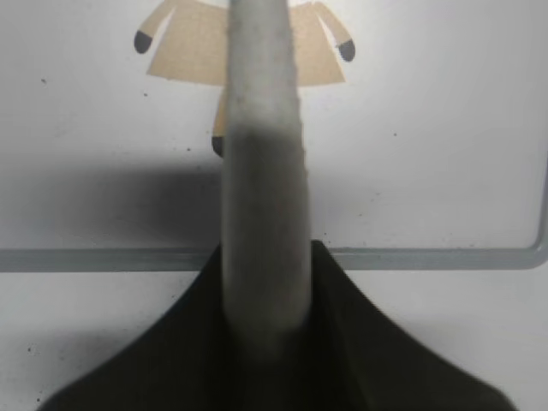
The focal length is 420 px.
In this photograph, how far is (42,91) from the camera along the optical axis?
0.430 ft

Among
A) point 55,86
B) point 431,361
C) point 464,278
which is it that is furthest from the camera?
point 464,278

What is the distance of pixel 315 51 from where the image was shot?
131mm

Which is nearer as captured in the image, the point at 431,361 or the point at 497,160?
the point at 431,361

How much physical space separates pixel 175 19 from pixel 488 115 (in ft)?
0.34

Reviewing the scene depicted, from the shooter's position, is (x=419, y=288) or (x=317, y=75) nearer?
(x=317, y=75)

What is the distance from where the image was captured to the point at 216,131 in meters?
0.13

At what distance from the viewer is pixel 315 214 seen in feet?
0.46

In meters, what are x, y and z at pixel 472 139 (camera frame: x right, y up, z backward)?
(0.064, 0.016, -0.137)

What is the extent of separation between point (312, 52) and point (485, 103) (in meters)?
0.06

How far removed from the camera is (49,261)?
141mm

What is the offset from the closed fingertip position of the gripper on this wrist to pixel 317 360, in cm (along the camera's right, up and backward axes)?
(1.0, -1.2, 2.9)

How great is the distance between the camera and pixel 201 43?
129 mm

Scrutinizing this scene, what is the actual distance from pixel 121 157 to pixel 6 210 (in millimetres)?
41

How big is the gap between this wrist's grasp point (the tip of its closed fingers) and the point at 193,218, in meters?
0.04

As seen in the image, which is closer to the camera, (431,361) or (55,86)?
(431,361)

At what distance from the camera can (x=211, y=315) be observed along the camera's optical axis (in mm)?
81

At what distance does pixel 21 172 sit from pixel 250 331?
0.318ft

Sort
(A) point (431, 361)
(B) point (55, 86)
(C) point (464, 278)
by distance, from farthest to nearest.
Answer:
(C) point (464, 278) > (B) point (55, 86) > (A) point (431, 361)

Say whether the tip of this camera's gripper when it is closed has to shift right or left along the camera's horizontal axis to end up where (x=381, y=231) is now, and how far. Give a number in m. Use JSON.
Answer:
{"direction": "right", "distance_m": 0.037}

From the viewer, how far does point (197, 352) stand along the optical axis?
6.9 cm

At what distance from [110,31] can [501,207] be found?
0.14m

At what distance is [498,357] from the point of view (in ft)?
0.52

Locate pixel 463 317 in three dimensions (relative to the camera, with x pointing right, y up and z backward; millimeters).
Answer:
(69, -47, -155)

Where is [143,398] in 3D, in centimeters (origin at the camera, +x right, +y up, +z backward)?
(-1.7, -2.8, -5.6)

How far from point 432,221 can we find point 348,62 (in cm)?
6.0

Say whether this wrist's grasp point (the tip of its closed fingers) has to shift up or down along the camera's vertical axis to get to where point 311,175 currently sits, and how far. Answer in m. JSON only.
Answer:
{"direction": "up", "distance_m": 0.030}
